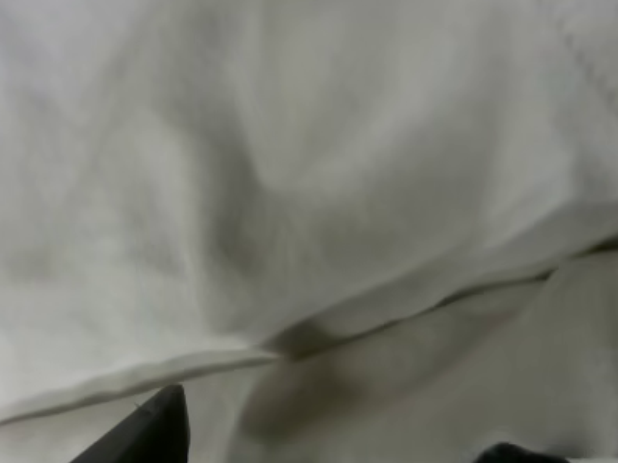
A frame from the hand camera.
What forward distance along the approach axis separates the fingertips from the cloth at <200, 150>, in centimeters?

2.0 cm

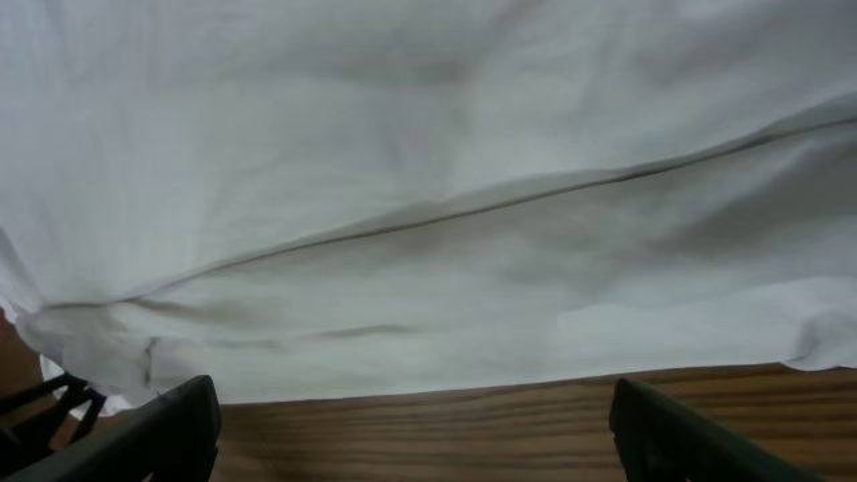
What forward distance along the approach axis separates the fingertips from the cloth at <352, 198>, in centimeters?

11.0 cm

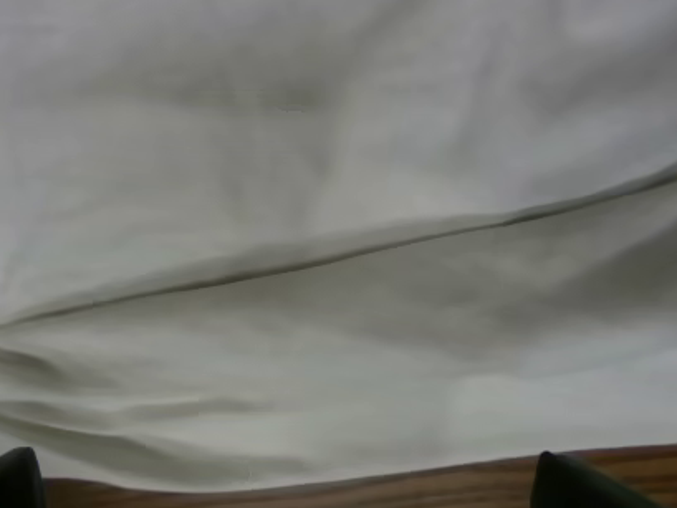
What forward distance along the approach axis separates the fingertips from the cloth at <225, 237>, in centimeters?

10.3 cm

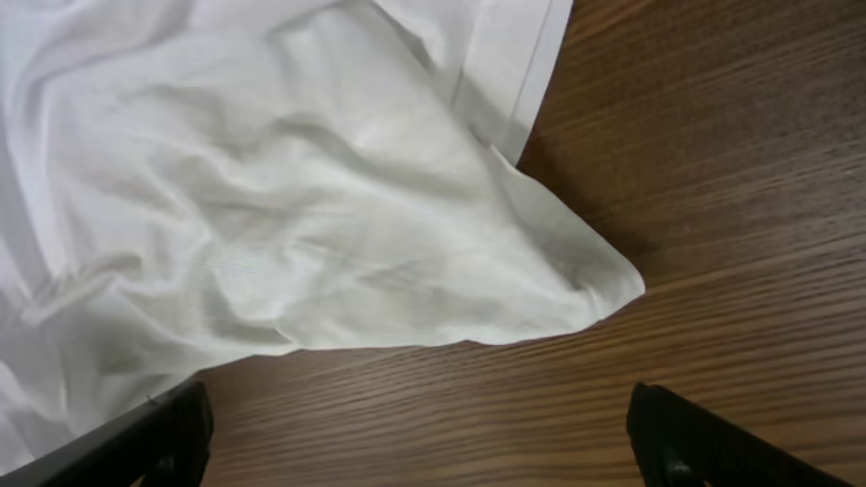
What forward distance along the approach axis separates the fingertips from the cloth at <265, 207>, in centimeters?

14.9 cm

